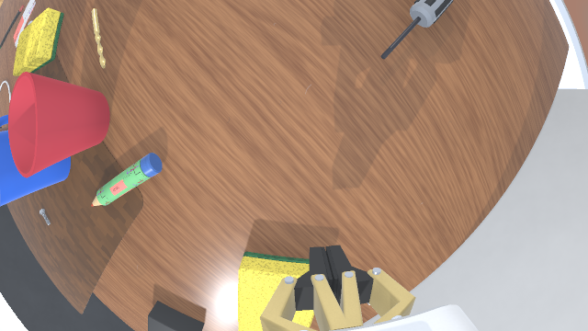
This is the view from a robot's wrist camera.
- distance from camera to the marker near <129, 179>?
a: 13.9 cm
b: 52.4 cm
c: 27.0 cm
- a: 13.9 cm
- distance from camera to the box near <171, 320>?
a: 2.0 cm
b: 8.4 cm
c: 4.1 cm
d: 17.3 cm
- d: 17.3 cm
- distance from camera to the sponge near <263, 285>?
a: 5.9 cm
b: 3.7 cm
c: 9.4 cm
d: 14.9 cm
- d: 14.9 cm
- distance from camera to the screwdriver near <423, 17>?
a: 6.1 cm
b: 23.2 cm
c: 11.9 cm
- c: 11.9 cm
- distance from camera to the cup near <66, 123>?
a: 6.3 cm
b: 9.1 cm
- b: 9.1 cm
